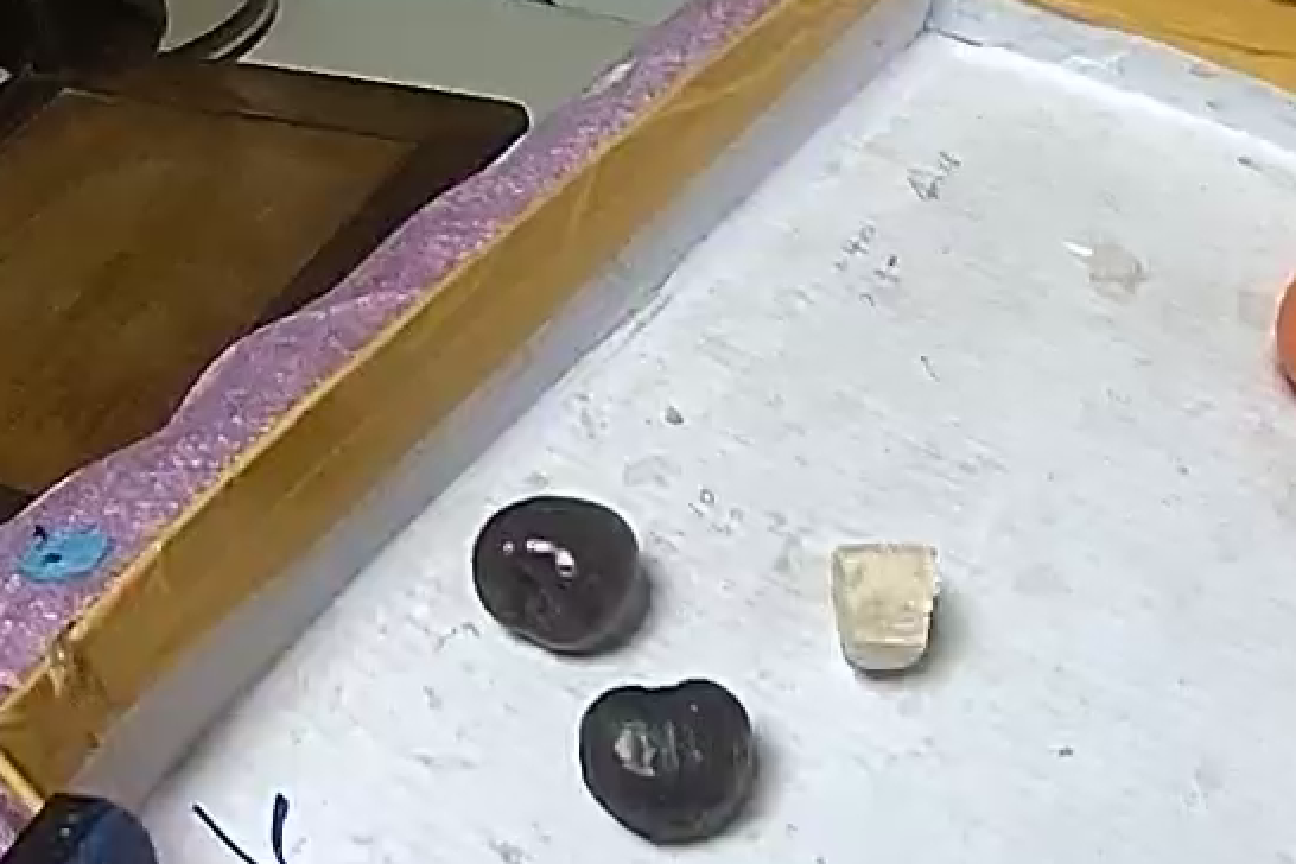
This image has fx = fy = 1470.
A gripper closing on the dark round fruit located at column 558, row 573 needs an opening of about 27 millimetres.
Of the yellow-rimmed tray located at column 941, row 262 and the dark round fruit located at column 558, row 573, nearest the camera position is the dark round fruit.
